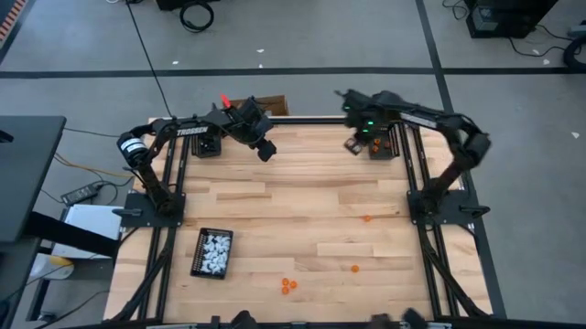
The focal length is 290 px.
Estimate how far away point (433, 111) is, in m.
0.717
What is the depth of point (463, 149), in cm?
67.7
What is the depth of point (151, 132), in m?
0.743
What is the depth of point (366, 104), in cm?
83.3
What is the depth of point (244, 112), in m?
0.881
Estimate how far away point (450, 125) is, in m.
0.679
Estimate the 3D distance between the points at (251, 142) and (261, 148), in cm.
4.1
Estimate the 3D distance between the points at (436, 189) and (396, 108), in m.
0.308
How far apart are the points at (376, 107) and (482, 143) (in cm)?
26.5
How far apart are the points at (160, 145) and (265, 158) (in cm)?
32.1
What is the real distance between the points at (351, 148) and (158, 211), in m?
0.643
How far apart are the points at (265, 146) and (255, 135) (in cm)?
5.4
